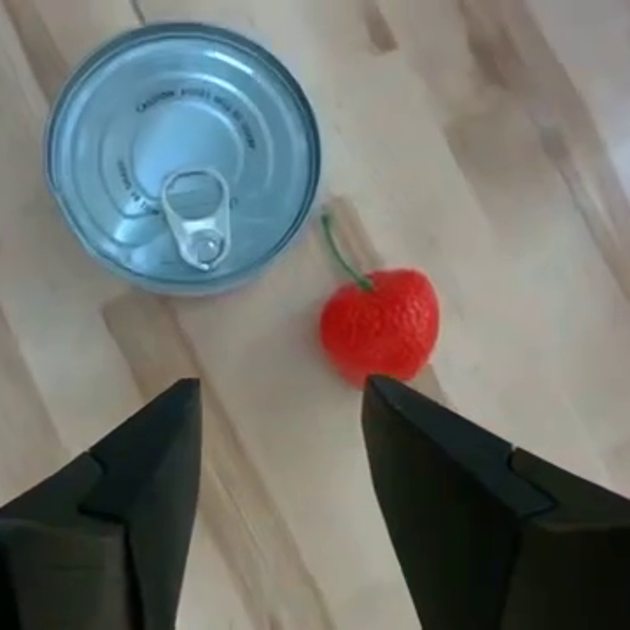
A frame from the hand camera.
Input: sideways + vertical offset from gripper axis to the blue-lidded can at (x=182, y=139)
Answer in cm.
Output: left: 2.9 / up: 4.3
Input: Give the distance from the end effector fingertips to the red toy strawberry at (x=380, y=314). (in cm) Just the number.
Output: 8.1
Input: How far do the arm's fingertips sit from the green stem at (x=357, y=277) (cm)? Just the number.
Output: 9.2
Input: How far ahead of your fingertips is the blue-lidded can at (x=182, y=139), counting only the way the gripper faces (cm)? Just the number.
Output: 9.0
